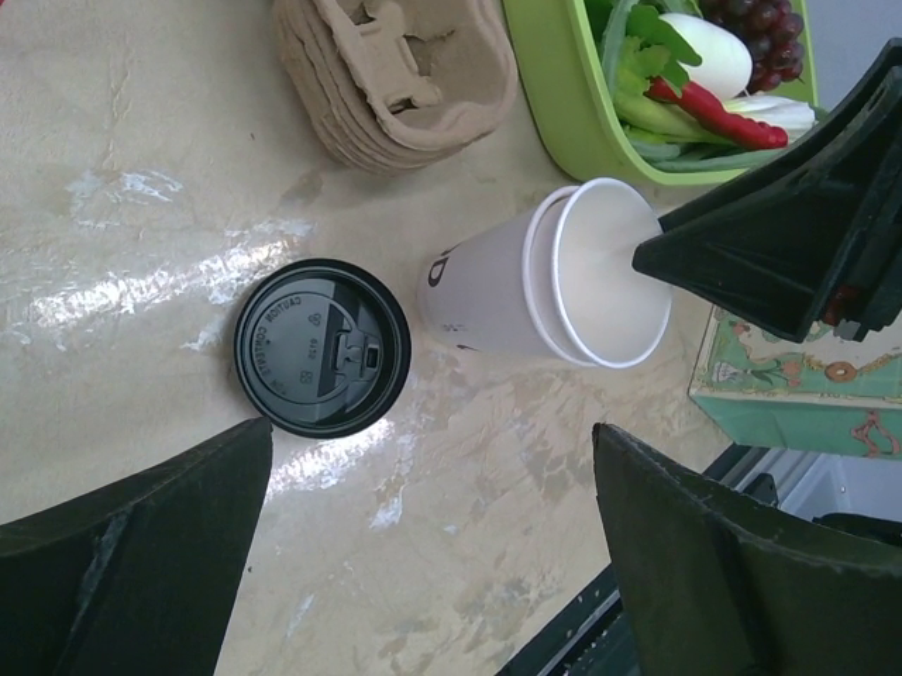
The lid — how wide is it in reality? Answer: roughly 9.1 cm
Could you estimate how far the white paper cup near column 546, row 285 is from the camera? Answer: roughly 23.3 cm
